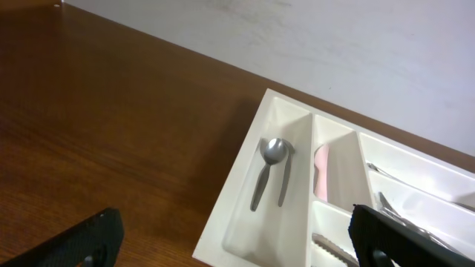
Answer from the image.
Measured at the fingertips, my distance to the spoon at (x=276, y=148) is 271 mm.
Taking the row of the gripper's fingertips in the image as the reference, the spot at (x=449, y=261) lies below it.
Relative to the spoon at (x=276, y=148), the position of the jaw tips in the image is lower.
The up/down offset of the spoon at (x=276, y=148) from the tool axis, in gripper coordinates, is 105 mm down.
